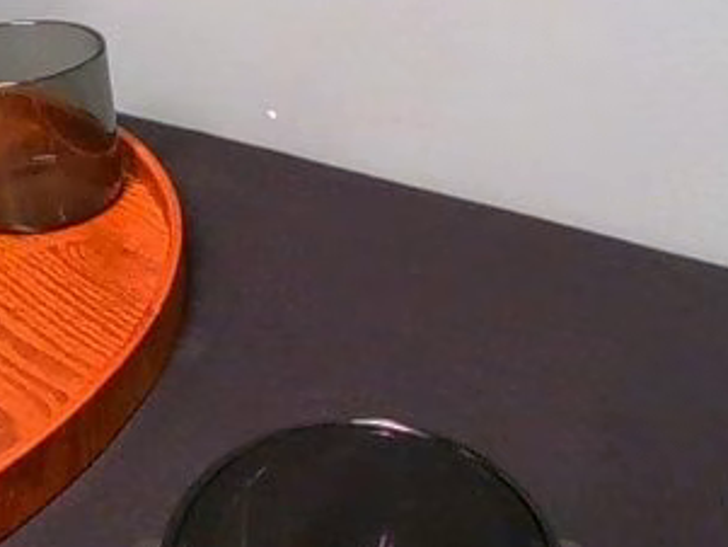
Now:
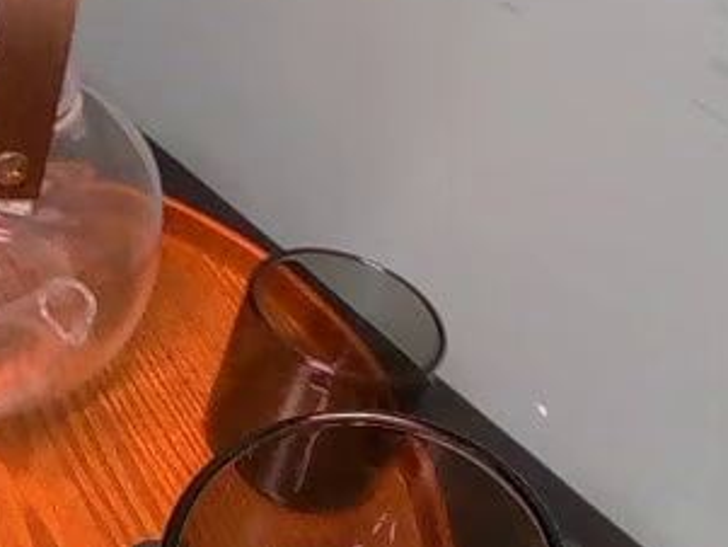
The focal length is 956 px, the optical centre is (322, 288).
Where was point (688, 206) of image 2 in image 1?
out of view
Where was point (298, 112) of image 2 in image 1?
out of view
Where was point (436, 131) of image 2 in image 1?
out of view
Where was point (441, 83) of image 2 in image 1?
out of view
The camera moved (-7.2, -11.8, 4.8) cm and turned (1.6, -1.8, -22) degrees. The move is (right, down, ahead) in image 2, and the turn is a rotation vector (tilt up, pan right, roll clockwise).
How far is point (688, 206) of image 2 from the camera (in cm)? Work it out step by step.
Match in image 1: out of view, so can't triangulate
Depth ≈ 32.6 cm
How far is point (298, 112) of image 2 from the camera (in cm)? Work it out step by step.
Match in image 1: out of view, so can't triangulate
Depth ≈ 43.5 cm
